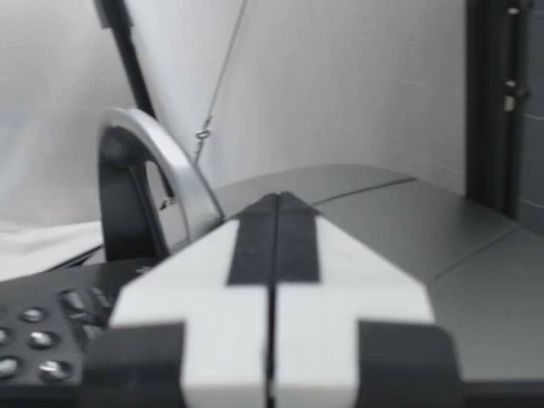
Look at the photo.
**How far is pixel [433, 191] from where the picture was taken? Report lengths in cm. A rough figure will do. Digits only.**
29

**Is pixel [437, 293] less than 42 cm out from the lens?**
yes

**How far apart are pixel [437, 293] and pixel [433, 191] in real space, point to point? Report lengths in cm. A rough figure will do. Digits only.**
9

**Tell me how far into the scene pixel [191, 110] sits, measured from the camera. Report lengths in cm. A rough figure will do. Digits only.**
71

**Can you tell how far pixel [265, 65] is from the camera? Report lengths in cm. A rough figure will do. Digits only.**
56

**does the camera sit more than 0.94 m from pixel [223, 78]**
no

